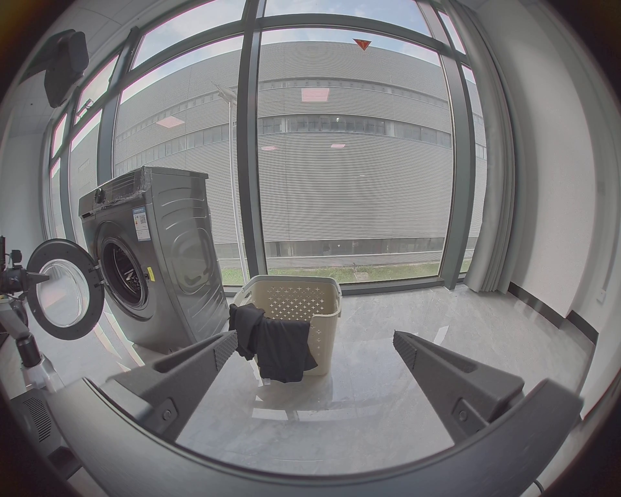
how far apart the point at column 300, row 269 and the point at column 215, row 222
(Unit: centimeters) Return JSON. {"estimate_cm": 67.7}
Give the depth of the point at column 300, row 165 relative to the camera. (Unit: centimeters) Return JSON. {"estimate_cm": 96.3}
Which one is more in the foreground, the point at column 350, row 176 or the point at column 300, row 269? Return JSON. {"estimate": "point at column 350, row 176"}
